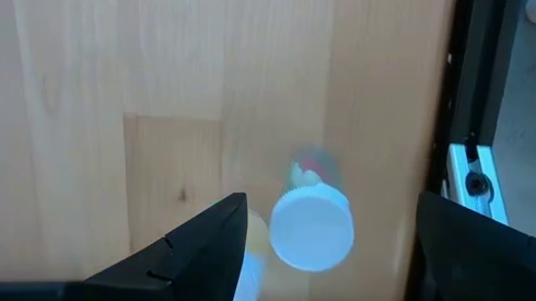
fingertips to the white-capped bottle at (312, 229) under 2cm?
Yes.
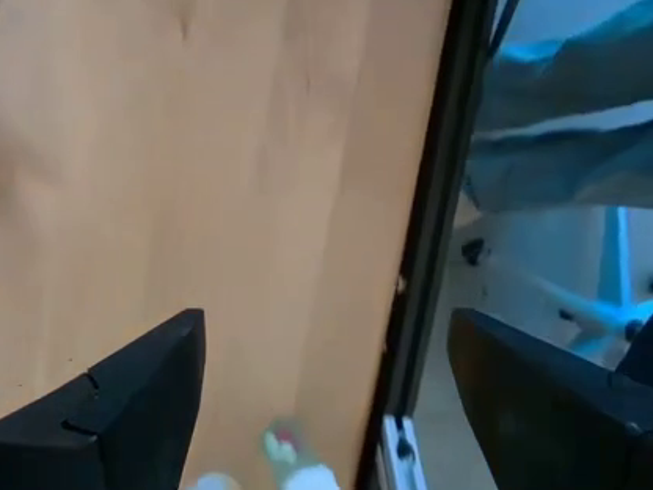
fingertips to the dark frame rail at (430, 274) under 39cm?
Yes.
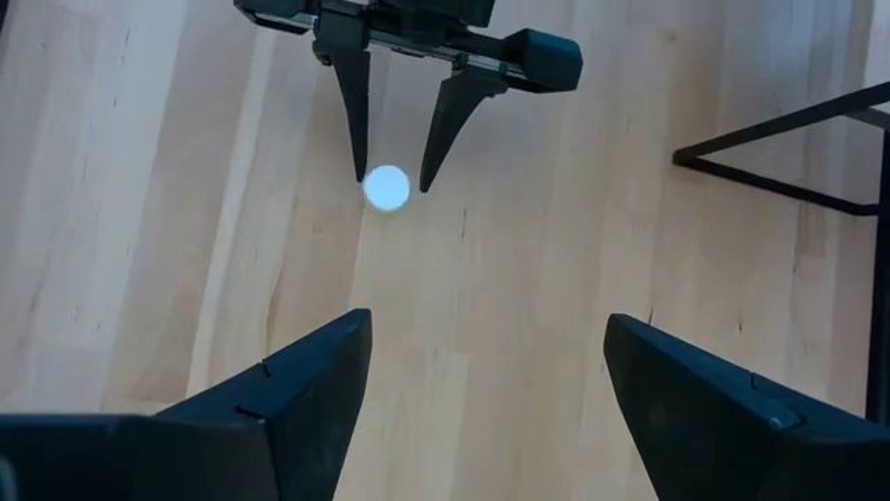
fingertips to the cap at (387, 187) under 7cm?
No.
